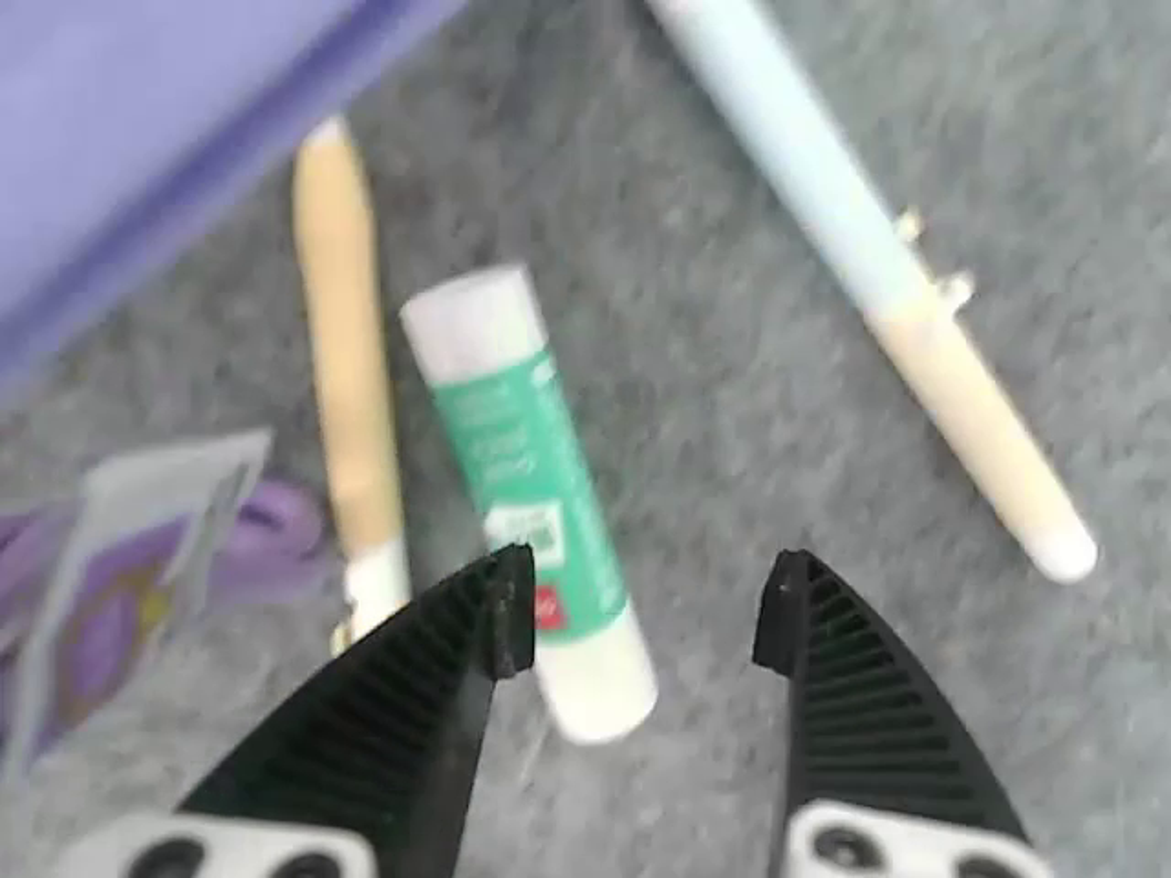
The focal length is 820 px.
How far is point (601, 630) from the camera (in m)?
0.151
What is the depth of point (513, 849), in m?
0.173
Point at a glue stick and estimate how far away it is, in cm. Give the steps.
Pixel: (520, 483)
Edge pixels: (458, 277), (612, 738)
Span in the image = sqrt((612 - 458)^2 + (738 - 277)^2) = 486 px
True span ≈ 9.0 cm
Depth = focal length * true span / span in the image = 820 * 9.0 / 486 = 15.2 cm
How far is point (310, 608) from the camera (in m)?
0.151
